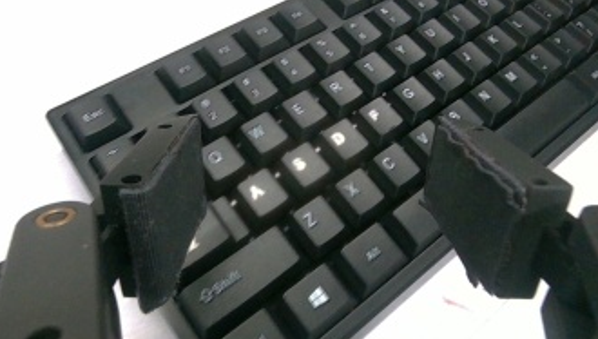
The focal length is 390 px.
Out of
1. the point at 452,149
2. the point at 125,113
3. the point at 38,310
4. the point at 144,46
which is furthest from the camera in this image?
the point at 144,46

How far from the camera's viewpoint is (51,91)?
0.166 metres

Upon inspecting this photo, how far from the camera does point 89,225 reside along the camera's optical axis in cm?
6.9

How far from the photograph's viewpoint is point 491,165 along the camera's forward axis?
0.083 meters

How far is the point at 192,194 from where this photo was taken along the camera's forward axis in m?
0.100

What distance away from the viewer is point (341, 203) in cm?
13.9

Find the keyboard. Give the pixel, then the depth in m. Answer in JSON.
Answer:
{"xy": [377, 107], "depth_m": 0.157}

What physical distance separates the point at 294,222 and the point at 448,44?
11.1 centimetres

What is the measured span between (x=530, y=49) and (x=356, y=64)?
91 millimetres

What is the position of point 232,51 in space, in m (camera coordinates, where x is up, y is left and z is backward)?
(0.048, 0.027, -0.161)

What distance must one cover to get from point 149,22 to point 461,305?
0.607ft

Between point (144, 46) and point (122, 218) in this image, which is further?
point (144, 46)

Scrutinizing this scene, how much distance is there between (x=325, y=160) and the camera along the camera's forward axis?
0.147 m

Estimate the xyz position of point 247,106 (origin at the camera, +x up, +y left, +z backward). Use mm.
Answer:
(24, 20, -152)

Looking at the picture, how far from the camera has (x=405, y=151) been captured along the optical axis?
15.4cm

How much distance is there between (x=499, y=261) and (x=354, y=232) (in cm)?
6.1

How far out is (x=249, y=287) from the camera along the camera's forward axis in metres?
0.120

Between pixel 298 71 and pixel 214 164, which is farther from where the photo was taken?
pixel 298 71
